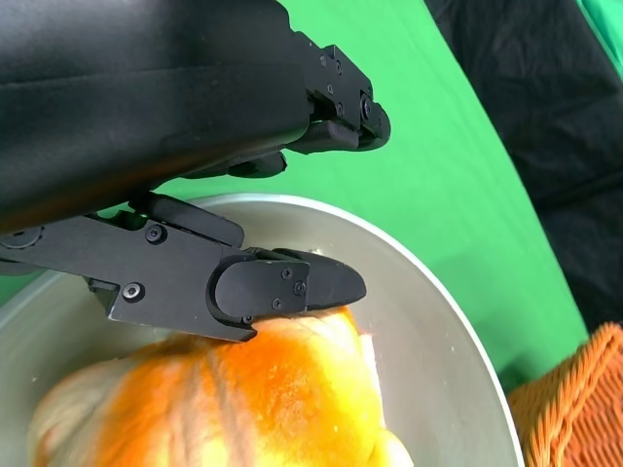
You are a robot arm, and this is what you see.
Q: Which is nearer to us in this shot, the spot at pixel <606, 49> or the spot at pixel <51, 85>?
A: The spot at pixel <51, 85>.
Q: Which is nearer to us in this shot, the spot at pixel <590, 199> or the spot at pixel <365, 140>?
A: The spot at pixel <365, 140>.
Q: Which is nearer to us in this shot, the spot at pixel <292, 388> or the spot at pixel <193, 60>?
A: The spot at pixel <193, 60>.
Q: From the camera, how far is the spot at pixel <460, 301>?
A: Approx. 314 millimeters.
Q: How far does the spot at pixel <460, 301> sit from the spot at pixel <51, 85>?
A: Approx. 312 millimeters.
Q: How far is the spot at pixel <590, 199> from the spot at pixel <606, 49>?
A: Approx. 234 millimeters.
